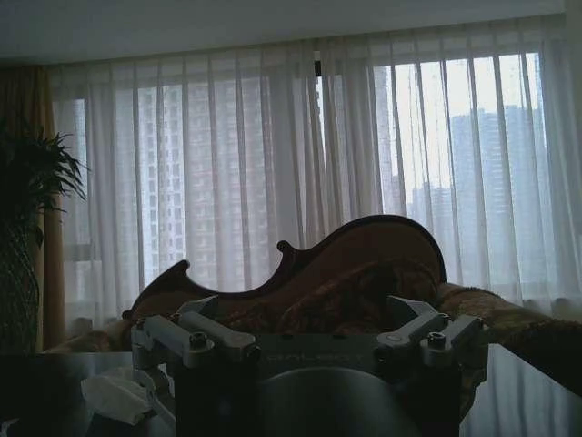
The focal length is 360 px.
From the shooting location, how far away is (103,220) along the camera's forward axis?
250.2cm

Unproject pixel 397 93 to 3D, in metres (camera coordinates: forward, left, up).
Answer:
(2.386, -0.740, 0.858)

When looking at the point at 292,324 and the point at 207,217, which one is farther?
the point at 207,217

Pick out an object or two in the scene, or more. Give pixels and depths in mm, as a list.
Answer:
- wad (115, 397): 399 mm

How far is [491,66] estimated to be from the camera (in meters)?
2.327

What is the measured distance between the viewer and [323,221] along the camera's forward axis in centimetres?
238.1

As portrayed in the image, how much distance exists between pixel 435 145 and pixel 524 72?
2.433 ft

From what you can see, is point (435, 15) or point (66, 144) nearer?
point (435, 15)

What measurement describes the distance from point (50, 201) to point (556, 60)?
325.9 cm

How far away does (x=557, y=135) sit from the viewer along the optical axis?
7.471ft

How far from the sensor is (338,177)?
2381mm

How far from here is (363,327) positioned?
1406mm

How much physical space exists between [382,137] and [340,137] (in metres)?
0.279

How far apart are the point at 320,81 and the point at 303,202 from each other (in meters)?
0.845

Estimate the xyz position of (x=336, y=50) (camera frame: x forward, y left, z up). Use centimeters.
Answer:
(242.9, -33.6, 116.8)

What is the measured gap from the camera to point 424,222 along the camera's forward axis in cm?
232.0

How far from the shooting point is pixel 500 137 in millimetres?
2300

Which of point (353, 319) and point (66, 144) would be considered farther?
point (66, 144)
